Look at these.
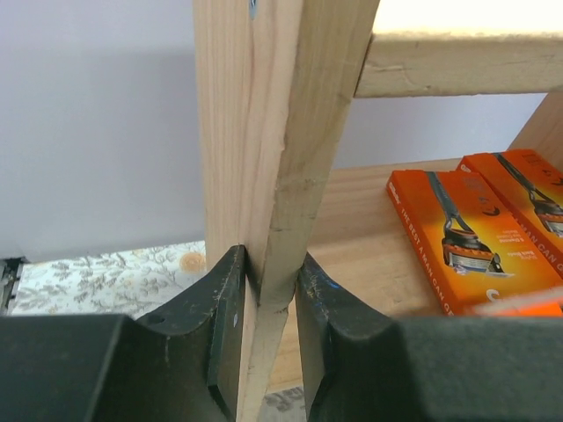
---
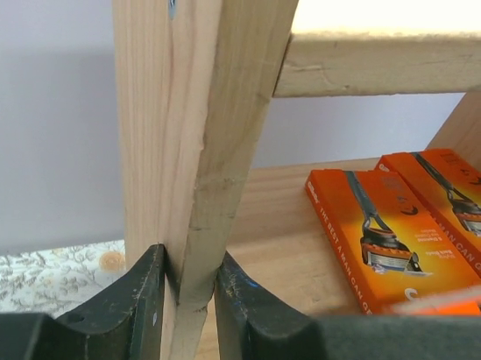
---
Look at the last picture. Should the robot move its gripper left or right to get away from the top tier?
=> left
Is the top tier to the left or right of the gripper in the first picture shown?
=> right
